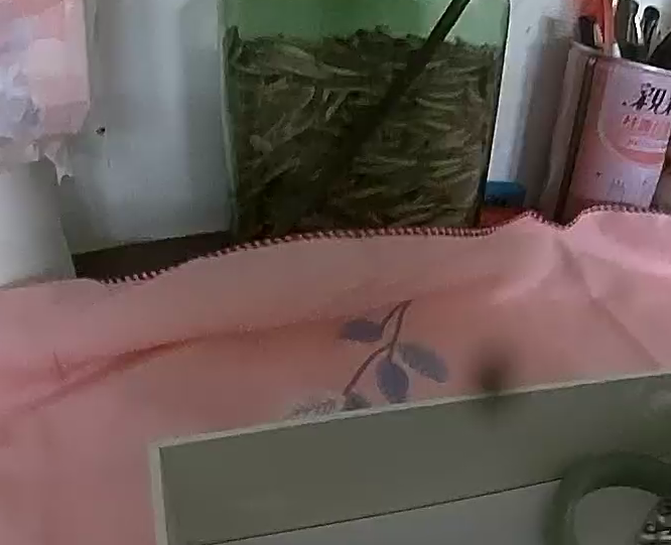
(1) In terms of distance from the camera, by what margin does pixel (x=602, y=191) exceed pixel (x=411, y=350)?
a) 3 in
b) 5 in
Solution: a)
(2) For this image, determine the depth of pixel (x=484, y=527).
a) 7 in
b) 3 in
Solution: a)
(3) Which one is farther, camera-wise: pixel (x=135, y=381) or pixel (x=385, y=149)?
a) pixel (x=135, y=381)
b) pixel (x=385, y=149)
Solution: b)
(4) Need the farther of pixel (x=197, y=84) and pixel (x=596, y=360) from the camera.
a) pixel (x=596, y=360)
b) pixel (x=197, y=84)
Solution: b)
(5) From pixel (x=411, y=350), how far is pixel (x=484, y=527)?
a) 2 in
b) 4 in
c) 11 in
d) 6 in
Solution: b)
